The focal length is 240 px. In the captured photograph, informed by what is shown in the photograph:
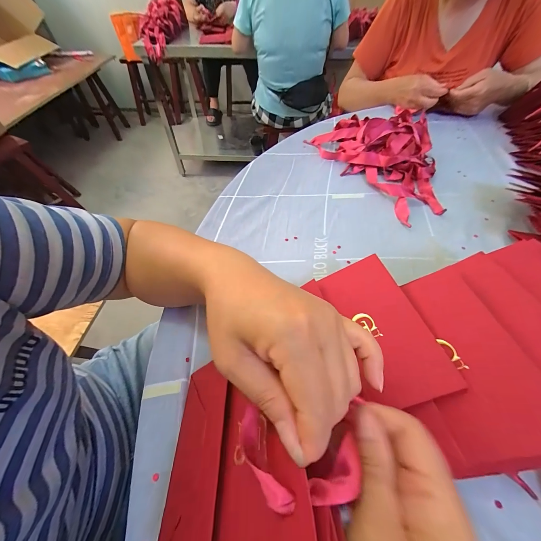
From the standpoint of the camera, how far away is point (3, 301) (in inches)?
7.15

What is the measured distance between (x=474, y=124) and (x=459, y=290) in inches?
26.01

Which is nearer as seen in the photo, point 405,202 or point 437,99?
point 405,202

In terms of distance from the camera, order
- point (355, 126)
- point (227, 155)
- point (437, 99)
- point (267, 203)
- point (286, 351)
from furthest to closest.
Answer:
1. point (227, 155)
2. point (437, 99)
3. point (355, 126)
4. point (267, 203)
5. point (286, 351)

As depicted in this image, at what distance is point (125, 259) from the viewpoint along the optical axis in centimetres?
26.1

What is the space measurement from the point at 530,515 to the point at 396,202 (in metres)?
0.381

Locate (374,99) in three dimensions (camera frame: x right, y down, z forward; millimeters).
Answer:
(318, -523, 722)

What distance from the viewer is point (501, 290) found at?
0.197 metres

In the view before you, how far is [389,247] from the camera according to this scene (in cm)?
35.3

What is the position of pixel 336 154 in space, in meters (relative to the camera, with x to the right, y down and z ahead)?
(0.137, -0.241, 0.490)

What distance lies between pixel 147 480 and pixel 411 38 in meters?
1.081

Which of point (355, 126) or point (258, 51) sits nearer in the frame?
point (355, 126)

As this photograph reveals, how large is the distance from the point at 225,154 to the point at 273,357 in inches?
82.74

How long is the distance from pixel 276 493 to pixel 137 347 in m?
0.456

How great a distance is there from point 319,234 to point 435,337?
0.206m

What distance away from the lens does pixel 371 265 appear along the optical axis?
0.254 m

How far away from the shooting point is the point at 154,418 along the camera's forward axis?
0.742ft

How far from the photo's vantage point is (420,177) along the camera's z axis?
0.438m

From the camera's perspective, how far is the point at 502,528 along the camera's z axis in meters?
0.182

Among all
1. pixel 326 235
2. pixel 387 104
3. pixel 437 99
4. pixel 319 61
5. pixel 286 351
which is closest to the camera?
pixel 286 351

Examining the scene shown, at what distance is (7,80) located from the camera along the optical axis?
5.706 feet

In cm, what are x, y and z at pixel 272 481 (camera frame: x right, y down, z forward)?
(0.1, 10.5, 11.7)

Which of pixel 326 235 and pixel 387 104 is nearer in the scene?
pixel 326 235
